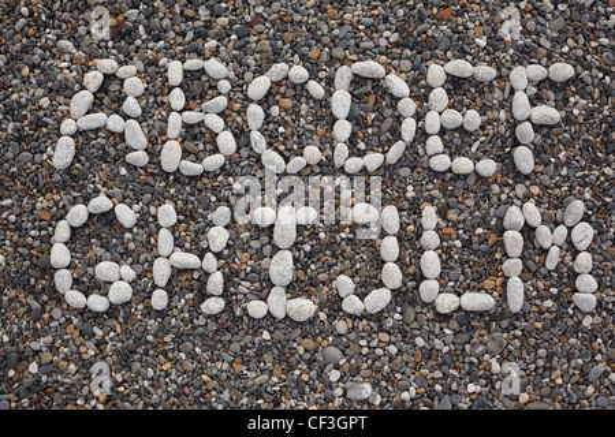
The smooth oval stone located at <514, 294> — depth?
Roughly 1.39 m.
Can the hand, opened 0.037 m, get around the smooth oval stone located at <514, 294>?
yes
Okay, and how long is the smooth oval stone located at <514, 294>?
I'd say 0.05 m.
